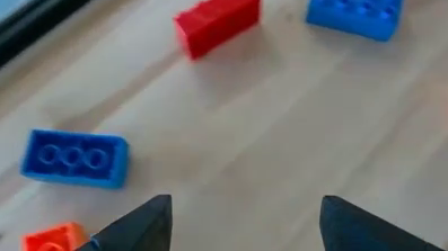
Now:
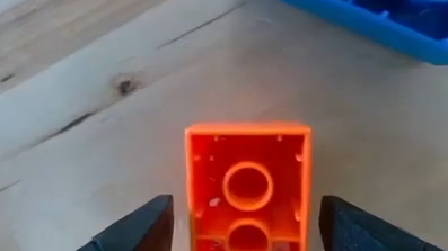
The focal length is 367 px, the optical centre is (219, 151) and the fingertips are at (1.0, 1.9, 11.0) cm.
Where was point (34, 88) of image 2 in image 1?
out of view
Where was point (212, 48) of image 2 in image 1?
[33, 210]
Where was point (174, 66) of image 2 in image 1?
[17, 222]
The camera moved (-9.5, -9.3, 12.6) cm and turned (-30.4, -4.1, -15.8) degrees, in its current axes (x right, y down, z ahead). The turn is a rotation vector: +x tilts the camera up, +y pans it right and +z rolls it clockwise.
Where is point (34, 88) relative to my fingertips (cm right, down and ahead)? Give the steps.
Same point in image 1: out of view, so can't triangulate
Depth ≈ 11.6 cm
Right of the camera = (x - centre x) * depth / focal length = (34 - 219) * 11.6 / 367 = -5.8 cm
Down from the camera = (y - centre y) * depth / focal length = (88 - 151) * 11.6 / 367 = -2.0 cm
Offset = (right, down, depth) - fingertips = (-5.8, -2.0, 11.6) - (1.0, 1.9, 11.0) = (-6.8, -3.9, 0.6) cm
Between the fingers? no
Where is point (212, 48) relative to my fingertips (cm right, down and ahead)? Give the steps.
Same point in image 1: (33, 210)
Lens distortion: small
Without the rotation = (33, 210) rotated by (30.4, 4.1, 15.8) degrees = (68, -43)
Disparity in x = 68 - 212 = -144 px
Pixels from centre = 68 - 219 = -151 px
Depth = (focal length * move right - pixels from centre * move ahead) / disparity = (367 * (-9.5) - (-151) * 12.6) / (-144) = (-3486.5 - (-1902.6)) / (-144) = -1583.9 / (-144) = 11.0 cm
Right of the camera = (x - centre x) * depth / focal length = (212 - 219) * 11.0 / 367 = -0.2 cm
Down from the camera = (y - centre y) * depth / focal length = (48 - 151) * 11.0 / 367 = -3.1 cm
Offset = (right, down, depth) - fingertips = (-0.2, -3.1, 11.0) - (1.0, 1.9, 11.0) = (-1.2, -5.0, 0.0) cm
Between the fingers? no
